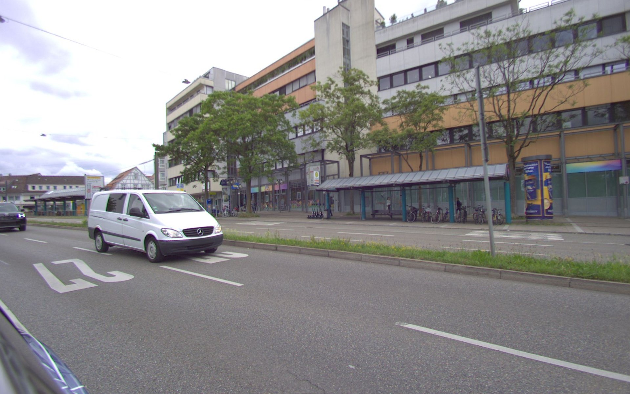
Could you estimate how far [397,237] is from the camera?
582 inches

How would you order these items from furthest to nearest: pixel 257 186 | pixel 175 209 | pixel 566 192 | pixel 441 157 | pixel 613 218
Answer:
pixel 257 186, pixel 441 157, pixel 566 192, pixel 613 218, pixel 175 209

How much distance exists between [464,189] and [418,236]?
1348 cm

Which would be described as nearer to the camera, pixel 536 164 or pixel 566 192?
pixel 536 164

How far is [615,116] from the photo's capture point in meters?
25.0

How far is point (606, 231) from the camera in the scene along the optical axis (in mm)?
16123

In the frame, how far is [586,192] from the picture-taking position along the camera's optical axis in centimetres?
2574

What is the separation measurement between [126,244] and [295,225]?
51.6ft

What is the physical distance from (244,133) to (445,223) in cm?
1805

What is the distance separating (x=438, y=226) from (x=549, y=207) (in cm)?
655

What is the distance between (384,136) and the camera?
25.9 meters

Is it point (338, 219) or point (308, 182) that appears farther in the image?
point (308, 182)

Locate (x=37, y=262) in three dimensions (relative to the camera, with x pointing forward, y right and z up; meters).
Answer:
(8.81, -7.33, -1.73)

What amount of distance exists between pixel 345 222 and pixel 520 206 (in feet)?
51.5

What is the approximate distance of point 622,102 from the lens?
2480 cm

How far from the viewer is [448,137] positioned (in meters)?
38.5

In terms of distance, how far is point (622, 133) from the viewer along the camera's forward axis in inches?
964

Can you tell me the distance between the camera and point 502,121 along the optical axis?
24.3m

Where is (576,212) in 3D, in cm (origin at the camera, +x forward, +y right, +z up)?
(2604, 2115, -130)

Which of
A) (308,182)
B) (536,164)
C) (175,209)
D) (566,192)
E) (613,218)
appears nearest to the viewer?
(175,209)

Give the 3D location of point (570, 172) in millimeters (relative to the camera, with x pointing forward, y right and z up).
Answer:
(24321, 19344, 1677)

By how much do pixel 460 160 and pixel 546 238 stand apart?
17.4m
